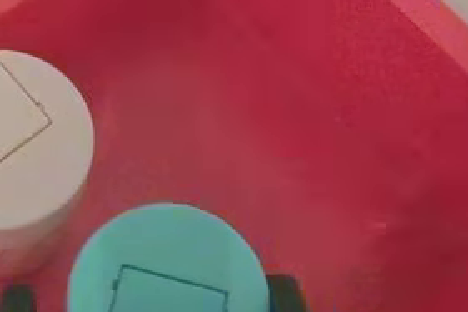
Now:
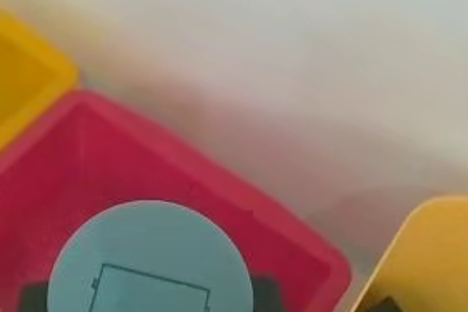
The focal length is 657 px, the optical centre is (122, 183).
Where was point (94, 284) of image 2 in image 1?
moved
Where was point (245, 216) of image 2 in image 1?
[466, 84]
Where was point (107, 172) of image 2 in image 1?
out of view
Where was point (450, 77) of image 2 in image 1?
out of view
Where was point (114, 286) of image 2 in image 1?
moved
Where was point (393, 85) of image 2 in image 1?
out of view
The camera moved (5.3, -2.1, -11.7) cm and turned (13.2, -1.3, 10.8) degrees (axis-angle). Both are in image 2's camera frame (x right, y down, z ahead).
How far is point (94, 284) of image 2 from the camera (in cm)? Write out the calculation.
Same point in image 1: it moved, so can't triangulate
Depth: about 15.6 cm
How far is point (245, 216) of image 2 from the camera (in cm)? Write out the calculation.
Same point in image 1: (466, 84)
Lens distortion: small
Corrected for the turn = (466, 84) rotated by (-13.2, 1.3, -10.8) degrees = (468, 171)
Shift in x = 468 - 245 = 223 px
Pixels from centre = 468 - 122 = 346 px
Depth = (focal length * move right - pixels from centre * move ahead) / shift = (657 * 5.3 - 346 * (-11.7)) / 223 = (3482.1 - (-4048.2)) / 223 = 7530.3 / 223 = 33.8 cm
